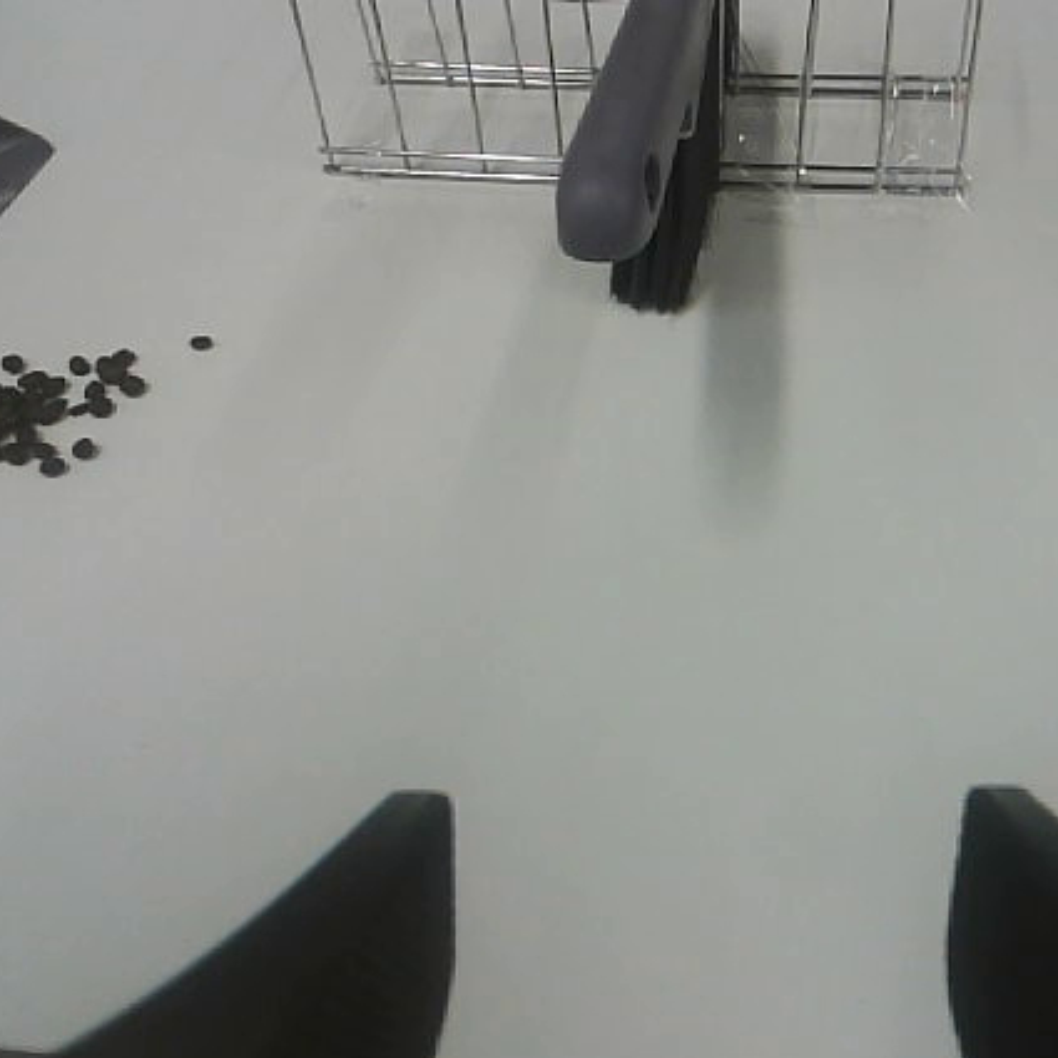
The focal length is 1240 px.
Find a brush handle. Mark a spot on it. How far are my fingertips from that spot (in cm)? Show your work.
Where the fingertips would meet: pixel (702, 878), depth ≈ 12.0 cm
Brush handle: pixel (636, 123), depth ≈ 35.9 cm
Ahead = object depth − fingertip depth = 35.9 − 12.0 = 23.9 cm
Right of the fingertips ≈ -1.9 cm
Down from the fingertips ≈ -15.5 cm
Straight-line distance = √(ahead² + right² + down²) = √(23.9² + (-1.9)² + (-15.5)²) = 28.5 cm
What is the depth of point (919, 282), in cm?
53.1
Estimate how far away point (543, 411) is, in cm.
48.3
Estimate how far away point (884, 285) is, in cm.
53.0
